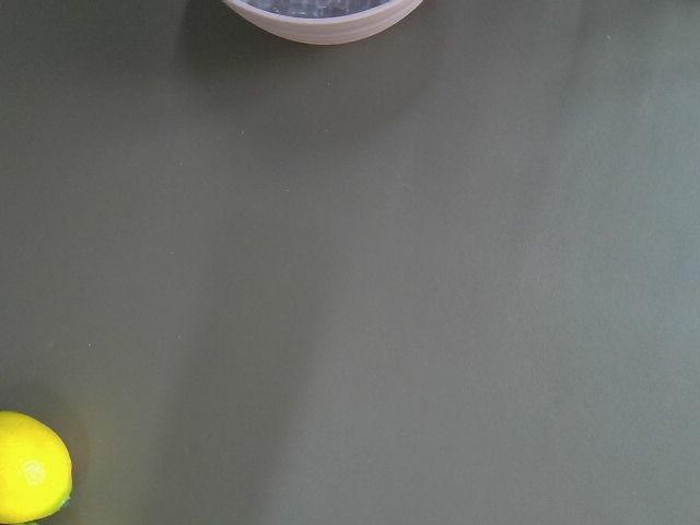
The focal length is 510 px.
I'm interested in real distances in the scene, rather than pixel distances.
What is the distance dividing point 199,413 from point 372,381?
13.3 centimetres

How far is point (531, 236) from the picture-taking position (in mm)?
377

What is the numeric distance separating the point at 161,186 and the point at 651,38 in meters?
0.390

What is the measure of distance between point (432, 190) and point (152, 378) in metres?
0.257

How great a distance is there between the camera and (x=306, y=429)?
1.242 ft

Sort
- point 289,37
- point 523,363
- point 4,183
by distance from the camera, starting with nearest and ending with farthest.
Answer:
point 289,37, point 523,363, point 4,183

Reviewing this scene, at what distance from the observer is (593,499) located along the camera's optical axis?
366 millimetres

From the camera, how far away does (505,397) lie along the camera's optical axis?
0.372m

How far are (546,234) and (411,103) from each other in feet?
0.465

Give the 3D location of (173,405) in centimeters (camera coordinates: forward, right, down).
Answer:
(38.5, -13.5, 11.0)

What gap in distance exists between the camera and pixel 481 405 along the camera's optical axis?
1.224 feet

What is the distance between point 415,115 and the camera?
386 millimetres

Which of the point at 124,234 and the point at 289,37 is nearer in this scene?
the point at 289,37

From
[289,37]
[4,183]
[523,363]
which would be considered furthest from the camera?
[4,183]

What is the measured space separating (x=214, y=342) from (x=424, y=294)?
0.536 ft

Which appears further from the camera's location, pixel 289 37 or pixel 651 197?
pixel 651 197

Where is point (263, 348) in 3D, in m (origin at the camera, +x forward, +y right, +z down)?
(0.383, -0.067, 0.066)

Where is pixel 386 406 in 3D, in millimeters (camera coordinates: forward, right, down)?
(376, 26, 108)

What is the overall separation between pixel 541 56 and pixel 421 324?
0.731 ft

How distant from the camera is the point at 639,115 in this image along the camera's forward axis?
378mm

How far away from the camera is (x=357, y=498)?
0.374 meters

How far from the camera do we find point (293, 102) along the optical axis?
39.1cm

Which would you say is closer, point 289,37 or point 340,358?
point 289,37
